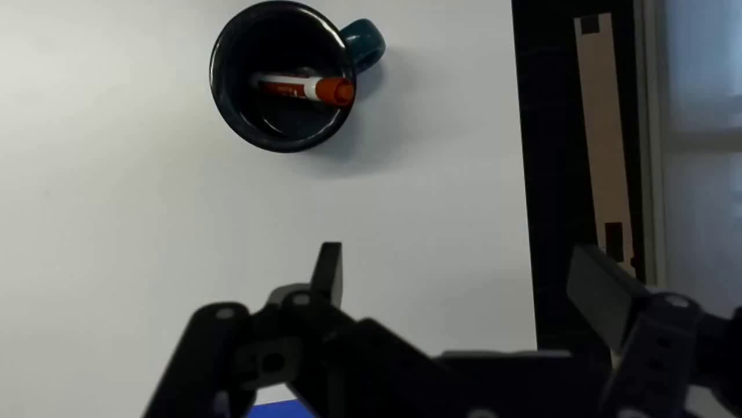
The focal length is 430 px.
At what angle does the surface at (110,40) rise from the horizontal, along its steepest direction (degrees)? 0°.
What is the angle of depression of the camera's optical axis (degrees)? 81°.
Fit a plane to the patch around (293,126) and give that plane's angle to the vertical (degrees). 84°.
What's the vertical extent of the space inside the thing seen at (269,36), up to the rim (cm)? 8.6 cm.
